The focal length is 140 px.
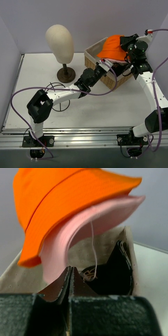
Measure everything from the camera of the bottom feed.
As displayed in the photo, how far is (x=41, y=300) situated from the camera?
40 millimetres

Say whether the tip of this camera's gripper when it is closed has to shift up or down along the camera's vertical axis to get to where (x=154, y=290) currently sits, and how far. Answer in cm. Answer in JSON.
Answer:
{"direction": "down", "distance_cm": 9.6}

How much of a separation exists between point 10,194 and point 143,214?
502 millimetres

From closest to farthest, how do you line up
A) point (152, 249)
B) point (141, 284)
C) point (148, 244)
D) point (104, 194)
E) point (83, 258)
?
point (104, 194) < point (141, 284) < point (83, 258) < point (152, 249) < point (148, 244)

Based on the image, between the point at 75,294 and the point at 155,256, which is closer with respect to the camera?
the point at 75,294

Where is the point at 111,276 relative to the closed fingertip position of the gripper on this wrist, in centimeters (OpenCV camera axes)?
(7.7, 3.9, 17.2)

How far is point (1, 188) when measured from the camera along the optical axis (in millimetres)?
398

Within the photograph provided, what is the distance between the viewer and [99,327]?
0.029 metres

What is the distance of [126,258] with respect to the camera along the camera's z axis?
0.941ft

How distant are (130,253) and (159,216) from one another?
0.324m

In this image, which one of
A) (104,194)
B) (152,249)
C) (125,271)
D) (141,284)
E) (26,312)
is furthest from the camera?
(152,249)

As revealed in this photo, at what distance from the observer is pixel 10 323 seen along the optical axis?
0.029 m

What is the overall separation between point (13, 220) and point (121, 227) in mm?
348

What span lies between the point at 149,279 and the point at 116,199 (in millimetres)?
381

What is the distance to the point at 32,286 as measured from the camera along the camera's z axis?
0.469 metres

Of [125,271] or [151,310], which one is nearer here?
[151,310]

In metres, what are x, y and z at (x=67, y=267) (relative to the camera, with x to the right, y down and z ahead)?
(-0.017, 0.016, 0.138)

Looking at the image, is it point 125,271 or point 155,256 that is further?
point 155,256

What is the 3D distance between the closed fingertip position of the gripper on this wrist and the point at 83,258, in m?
0.349

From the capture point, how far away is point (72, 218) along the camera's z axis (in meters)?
0.152

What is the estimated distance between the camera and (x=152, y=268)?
489mm

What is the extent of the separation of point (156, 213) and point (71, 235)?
1.639 feet

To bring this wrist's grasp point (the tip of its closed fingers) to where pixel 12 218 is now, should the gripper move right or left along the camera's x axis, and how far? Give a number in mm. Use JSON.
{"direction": "left", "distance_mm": 226}

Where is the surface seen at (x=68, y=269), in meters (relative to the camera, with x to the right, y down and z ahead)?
(-0.015, 0.017, 0.132)

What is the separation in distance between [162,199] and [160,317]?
0.386 meters

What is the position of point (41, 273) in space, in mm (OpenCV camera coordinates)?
(-165, 85, 524)

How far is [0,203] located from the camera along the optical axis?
0.409m
